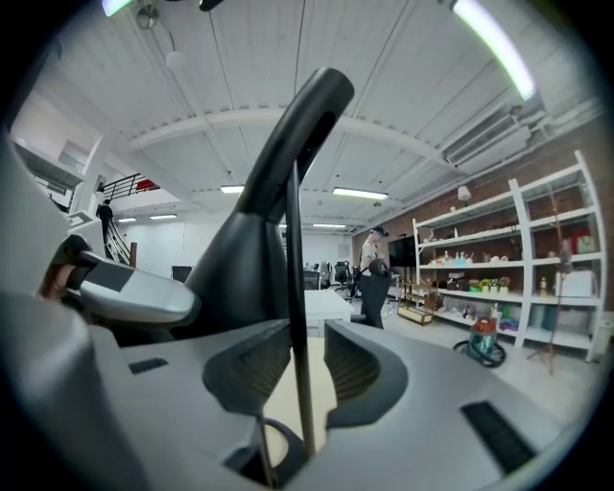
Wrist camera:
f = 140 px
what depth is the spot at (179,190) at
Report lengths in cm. Maybe 260.4 cm.
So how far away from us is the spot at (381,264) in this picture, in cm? It's about 127.1 cm away.
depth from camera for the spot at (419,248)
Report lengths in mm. I'd estimate 2717 mm.
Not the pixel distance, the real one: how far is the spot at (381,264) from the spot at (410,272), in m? Around 2.650 m, point to point.
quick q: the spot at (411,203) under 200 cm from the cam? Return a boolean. false
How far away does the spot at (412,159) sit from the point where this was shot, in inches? Looks like 80.2 in.
